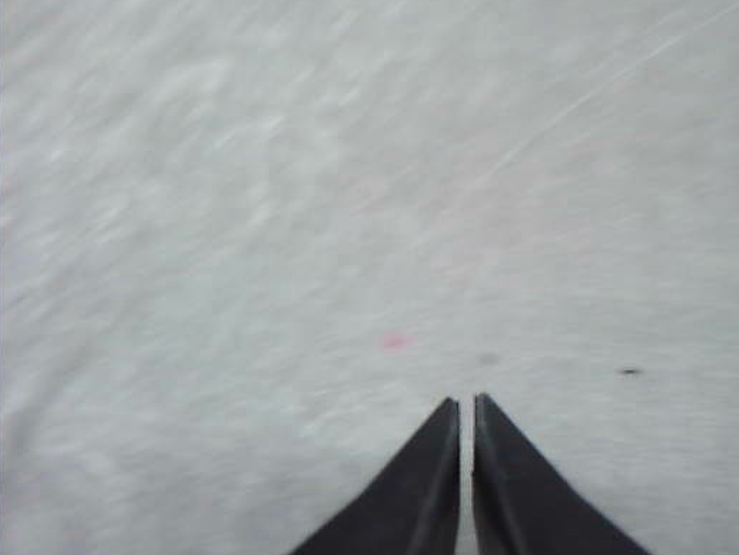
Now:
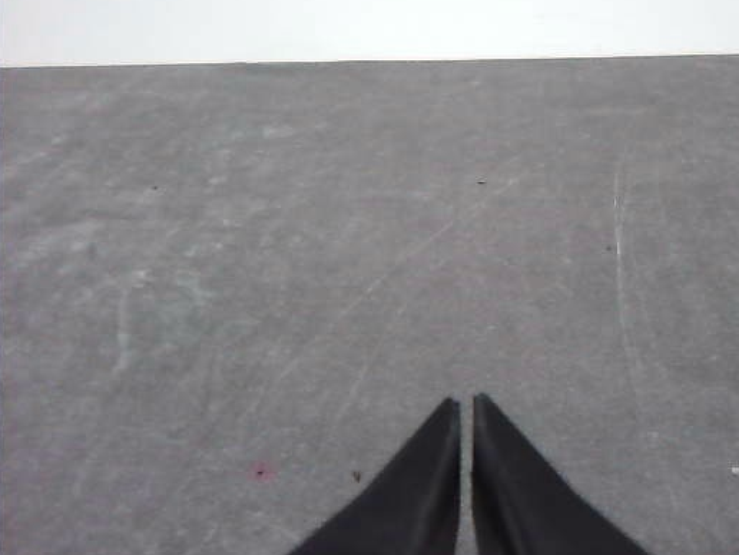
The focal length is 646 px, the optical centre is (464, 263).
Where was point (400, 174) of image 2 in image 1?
[538, 29]
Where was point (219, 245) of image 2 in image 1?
[348, 101]
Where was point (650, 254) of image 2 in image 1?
out of view
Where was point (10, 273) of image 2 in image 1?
[151, 115]
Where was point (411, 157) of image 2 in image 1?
[551, 9]
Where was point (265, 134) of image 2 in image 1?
out of view
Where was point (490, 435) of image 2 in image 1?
on the gripper
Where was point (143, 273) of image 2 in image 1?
[276, 125]
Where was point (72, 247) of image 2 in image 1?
[207, 92]
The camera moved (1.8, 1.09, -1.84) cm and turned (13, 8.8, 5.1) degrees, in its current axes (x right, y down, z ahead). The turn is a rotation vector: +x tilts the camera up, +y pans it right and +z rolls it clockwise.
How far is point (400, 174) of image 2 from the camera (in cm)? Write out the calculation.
Same point in image 1: (538, 29)
Lens distortion: small
Corrected for the turn = (538, 29) rotated by (-13, -8.8, -5.1) degrees = (423, 184)
Disparity in x = 423 - 400 = 23 px
Pixels from centre = 423 - 464 = -41 px
Depth = (focal length × move right - pixels from centre × move ahead) / disparity = (646 × 1.8 - (-41) × (-1.84)) / 23 = (1162.8 - 75.44) / 23 = 1087.36 / 23 = 47.3 cm
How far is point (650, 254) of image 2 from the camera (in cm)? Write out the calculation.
Same point in image 1: out of view, so can't triangulate
Depth ≈ 37.7 cm
